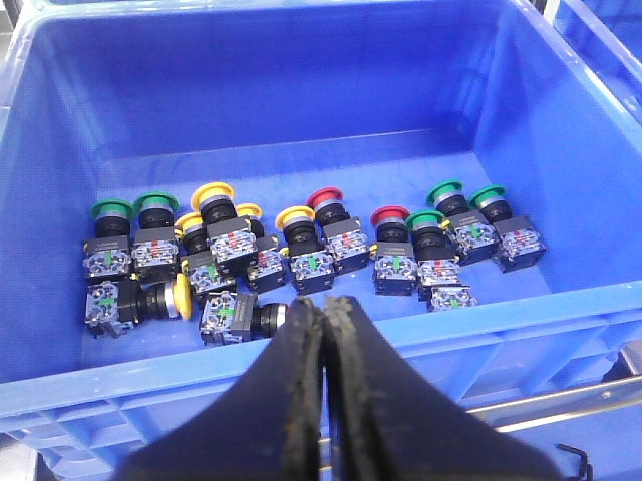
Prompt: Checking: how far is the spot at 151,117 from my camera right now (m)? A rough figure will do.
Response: 0.48 metres

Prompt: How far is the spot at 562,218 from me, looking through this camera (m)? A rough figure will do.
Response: 0.41 metres

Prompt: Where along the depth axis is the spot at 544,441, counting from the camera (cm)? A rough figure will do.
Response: 36 centimetres

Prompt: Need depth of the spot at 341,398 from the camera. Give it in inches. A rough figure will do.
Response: 4 inches

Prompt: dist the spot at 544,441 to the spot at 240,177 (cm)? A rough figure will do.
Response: 35 centimetres

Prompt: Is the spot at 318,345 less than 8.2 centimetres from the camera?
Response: no

